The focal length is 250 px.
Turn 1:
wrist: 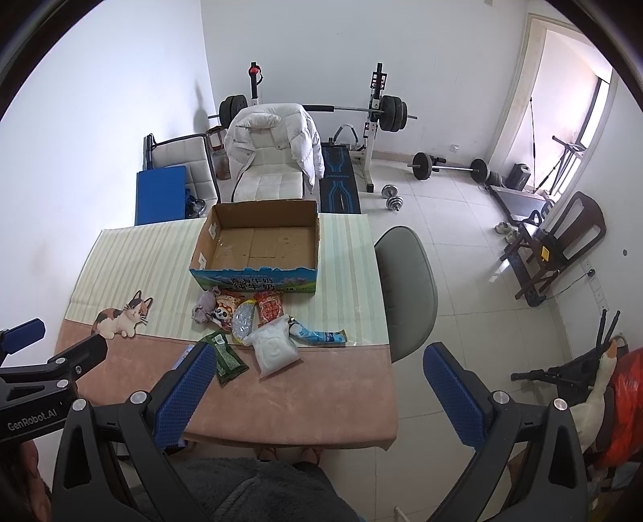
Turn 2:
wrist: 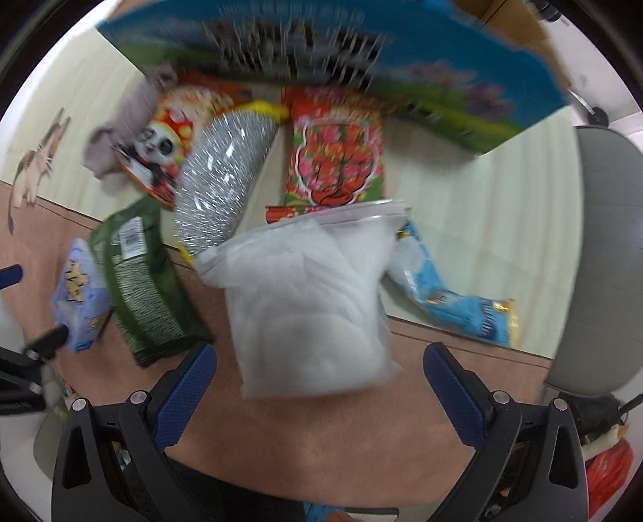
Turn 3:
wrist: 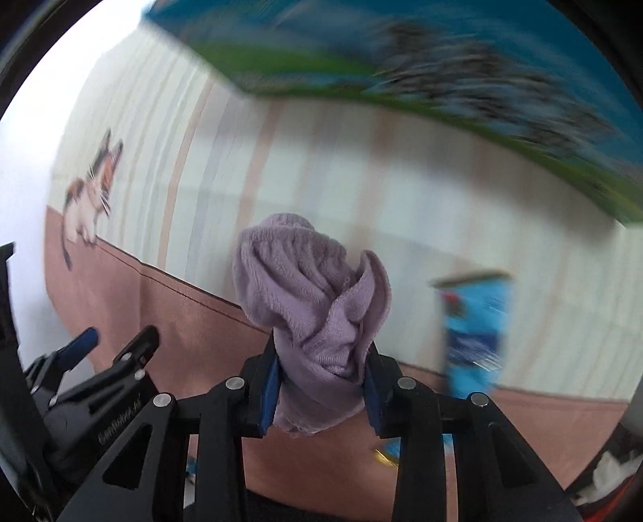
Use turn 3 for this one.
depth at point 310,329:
8.9 centimetres
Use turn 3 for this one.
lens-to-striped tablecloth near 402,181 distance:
13.1 centimetres
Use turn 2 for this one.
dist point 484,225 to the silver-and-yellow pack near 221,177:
21.5 centimetres
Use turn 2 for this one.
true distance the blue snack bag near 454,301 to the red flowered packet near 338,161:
13.8 centimetres
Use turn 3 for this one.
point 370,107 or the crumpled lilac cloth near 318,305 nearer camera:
The crumpled lilac cloth near 318,305
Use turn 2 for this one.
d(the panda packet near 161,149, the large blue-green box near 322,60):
14.0 centimetres
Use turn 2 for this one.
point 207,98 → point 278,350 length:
20.0 centimetres
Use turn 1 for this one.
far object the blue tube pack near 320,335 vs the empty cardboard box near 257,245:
The empty cardboard box
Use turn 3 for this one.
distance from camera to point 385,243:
13.7 centimetres
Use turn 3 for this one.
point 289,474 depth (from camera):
17.2 centimetres
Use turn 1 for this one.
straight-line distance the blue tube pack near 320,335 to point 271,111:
135.3 centimetres
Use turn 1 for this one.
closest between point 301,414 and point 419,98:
Point 301,414
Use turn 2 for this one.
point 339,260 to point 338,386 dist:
7.6 centimetres
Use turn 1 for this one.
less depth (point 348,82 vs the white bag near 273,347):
The white bag near 273,347
